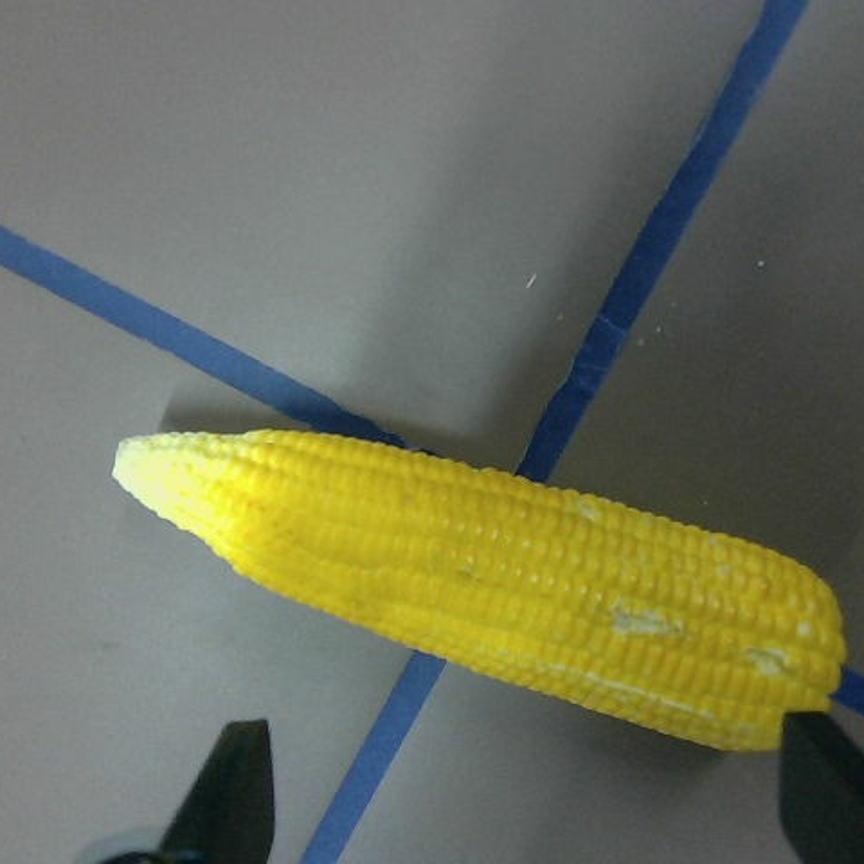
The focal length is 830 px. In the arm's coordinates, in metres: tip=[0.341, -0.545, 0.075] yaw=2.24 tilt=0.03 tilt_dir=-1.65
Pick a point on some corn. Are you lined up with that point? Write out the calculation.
Corn: at (486, 575)
Spot straight below the gripper: (512, 668)
Offset right in the picture ≈ -0.005 m
Offset up in the picture ≈ 0.023 m
Picture right, in the arm's axes = (cos(yaw), sin(yaw)) = (cos(2.24), sin(2.24)) = (-0.620, 0.784)
Picture up, in the arm's axes = (-sin(yaw), cos(yaw)) = (-0.784, -0.620)
Move = offset right · picture right + offset up · picture up = -0.005 · (-0.620, 0.784) + 0.023 · (-0.784, -0.620) = (-0.015, -0.018) m
Goal = tip + move = (0.341, -0.545) + (-0.015, -0.018) = (0.326, -0.563) m
Distance to move = √((-0.015)² + (-0.018)²) = 0.023 m
Lined up (within 0.02 m)? 0.023 ≥ 0.02, so no
